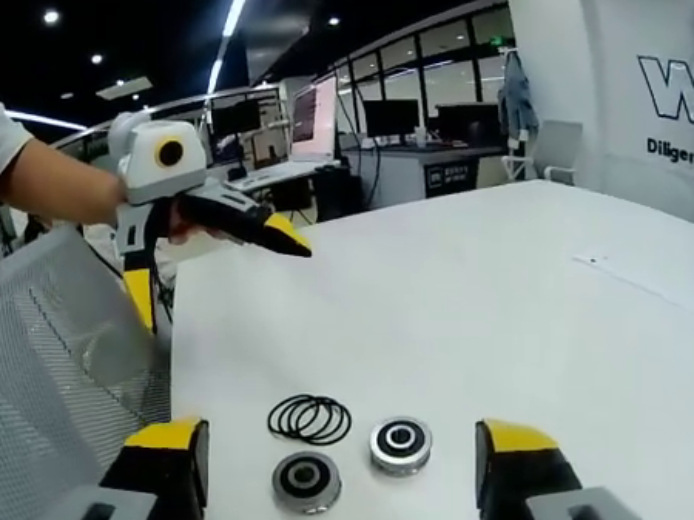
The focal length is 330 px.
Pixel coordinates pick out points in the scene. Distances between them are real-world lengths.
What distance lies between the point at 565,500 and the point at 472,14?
3.742 metres

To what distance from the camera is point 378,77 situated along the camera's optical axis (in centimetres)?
375.4

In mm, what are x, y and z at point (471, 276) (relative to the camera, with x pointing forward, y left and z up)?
(422, -168, -22)

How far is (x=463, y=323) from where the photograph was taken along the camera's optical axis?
13.00 inches

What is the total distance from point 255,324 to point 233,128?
2596 mm

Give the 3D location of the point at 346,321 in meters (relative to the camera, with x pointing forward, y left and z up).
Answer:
(0.360, 0.001, -0.068)

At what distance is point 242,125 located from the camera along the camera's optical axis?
8.312ft

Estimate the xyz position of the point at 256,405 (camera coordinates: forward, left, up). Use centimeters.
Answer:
(25.1, 7.5, -12.2)

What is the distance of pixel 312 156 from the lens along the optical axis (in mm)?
818

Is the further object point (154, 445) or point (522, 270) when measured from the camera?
point (522, 270)

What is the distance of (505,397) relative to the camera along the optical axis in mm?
226

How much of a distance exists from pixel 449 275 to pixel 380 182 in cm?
181.7

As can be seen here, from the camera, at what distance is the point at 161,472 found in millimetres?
88

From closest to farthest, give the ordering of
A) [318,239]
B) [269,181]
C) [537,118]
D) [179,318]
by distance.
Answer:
[179,318], [318,239], [269,181], [537,118]

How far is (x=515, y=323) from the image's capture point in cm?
31.4

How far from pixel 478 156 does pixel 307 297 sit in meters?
1.867

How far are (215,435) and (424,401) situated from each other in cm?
17.0

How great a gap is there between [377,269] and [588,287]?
1.013ft

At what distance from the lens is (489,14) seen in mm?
2342

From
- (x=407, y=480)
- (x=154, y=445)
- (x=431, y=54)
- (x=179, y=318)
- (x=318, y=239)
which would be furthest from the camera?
(x=431, y=54)

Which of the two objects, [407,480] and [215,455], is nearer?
[407,480]

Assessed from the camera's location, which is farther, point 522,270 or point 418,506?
point 522,270

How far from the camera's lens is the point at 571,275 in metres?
0.389
